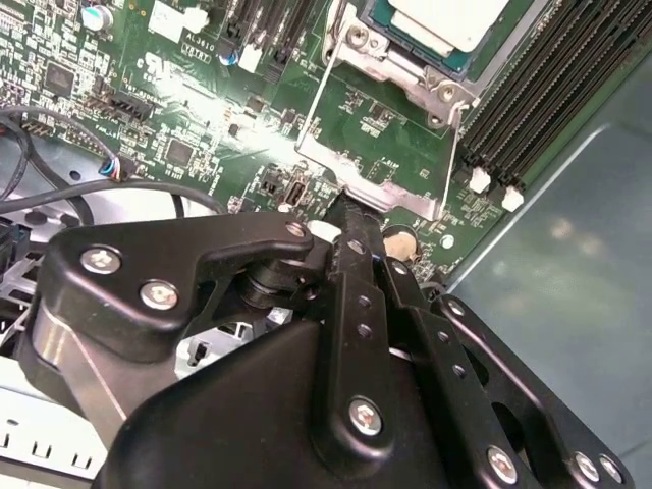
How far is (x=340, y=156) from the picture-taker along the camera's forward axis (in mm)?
194

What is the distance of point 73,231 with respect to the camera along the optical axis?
7.2cm

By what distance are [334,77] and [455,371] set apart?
13.8cm

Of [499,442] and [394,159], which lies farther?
[394,159]

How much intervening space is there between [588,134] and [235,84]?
16.3cm

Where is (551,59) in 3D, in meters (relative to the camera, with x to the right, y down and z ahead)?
(0.098, -0.079, 0.172)

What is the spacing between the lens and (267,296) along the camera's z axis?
11.1cm

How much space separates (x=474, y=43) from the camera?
6.41 inches

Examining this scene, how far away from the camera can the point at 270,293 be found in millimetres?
112

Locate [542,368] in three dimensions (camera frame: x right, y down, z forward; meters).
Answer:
(0.085, 0.049, 0.157)

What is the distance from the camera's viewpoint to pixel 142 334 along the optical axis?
2.52 inches

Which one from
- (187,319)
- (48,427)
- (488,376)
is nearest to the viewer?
(187,319)

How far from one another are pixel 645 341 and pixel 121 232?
0.155 metres

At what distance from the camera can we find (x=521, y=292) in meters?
0.185

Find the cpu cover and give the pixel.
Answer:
(408,201)

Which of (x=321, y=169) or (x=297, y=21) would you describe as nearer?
(x=297, y=21)

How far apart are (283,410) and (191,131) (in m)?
0.161

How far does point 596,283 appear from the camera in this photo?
5.99 inches
